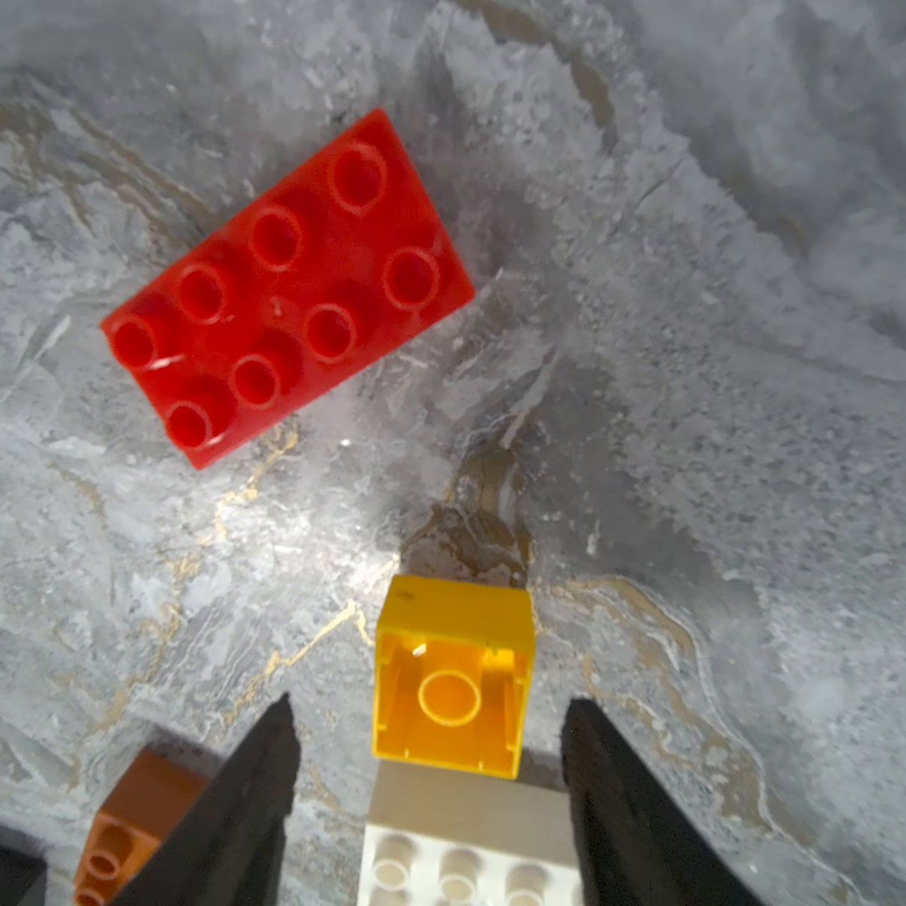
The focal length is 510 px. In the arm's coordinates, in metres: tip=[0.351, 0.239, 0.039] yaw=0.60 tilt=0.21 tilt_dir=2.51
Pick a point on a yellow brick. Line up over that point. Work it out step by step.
Yellow brick: pixel (450, 628)
Where the gripper would land: (443, 686)
Offset right in the picture ≈ 0.001 m
Offset up in the picture ≈ 0.012 m
Picture right, in the arm's axes = (cos(yaw), sin(yaw)) = (cos(0.60), sin(0.60)) = (0.825, 0.565)
Picture up, in the arm's axes = (-sin(yaw), cos(yaw)) = (-0.565, 0.825)
Move = offset right * picture right + offset up * picture up = 0.001 * (0.825, 0.565) + 0.012 * (-0.565, 0.825) = (-0.006, 0.010) m
Target = tip + move = (0.351, 0.239) + (-0.006, 0.010) = (0.345, 0.249) m
Length of the move = sqrt((-0.006)^2 + 0.010^2) = 0.012 m
Lined up before the move (within 0.02 m)? 0.012 < 0.02, so yes
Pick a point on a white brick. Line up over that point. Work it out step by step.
White brick: pixel (469, 840)
Where the gripper would land: (443, 686)
Offset right in the picture ≈ 0.007 m
Offset up in the picture ≈ -0.045 m
Picture right, in the arm's axes = (cos(yaw), sin(yaw)) = (cos(0.60), sin(0.60)) = (0.825, 0.565)
Picture up, in the arm's axes = (-sin(yaw), cos(yaw)) = (-0.565, 0.825)
Move = offset right * picture right + offset up * picture up = 0.007 * (0.825, 0.565) + (-0.045) * (-0.565, 0.825) = (0.031, -0.033) m
Target = tip + move = (0.351, 0.239) + (0.031, -0.033) = (0.382, 0.206) m
Length of the move = sqrt(0.031^2 + (-0.033)^2) = 0.045 m
Lined up before the move (within 0.02 m)? 0.045 >= 0.02, so no
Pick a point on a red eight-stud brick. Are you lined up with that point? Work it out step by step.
Red eight-stud brick: pixel (287, 290)
Where the gripper would land: (443, 686)
Offset right in the picture ≈ -0.027 m
Offset up in the picture ≈ 0.074 m
Picture right, in the arm's axes = (cos(yaw), sin(yaw)) = (cos(0.60), sin(0.60)) = (0.825, 0.565)
Picture up, in the arm's axes = (-sin(yaw), cos(yaw)) = (-0.565, 0.825)
Move = offset right * picture right + offset up * picture up = -0.027 * (0.825, 0.565) + 0.074 * (-0.565, 0.825) = (-0.064, 0.046) m
Target = tip + move = (0.351, 0.239) + (-0.064, 0.046) = (0.287, 0.285) m
Length of the move = sqrt((-0.064)^2 + 0.046^2) = 0.079 m
Lined up (within 0.02 m)? 0.079 >= 0.02, so no
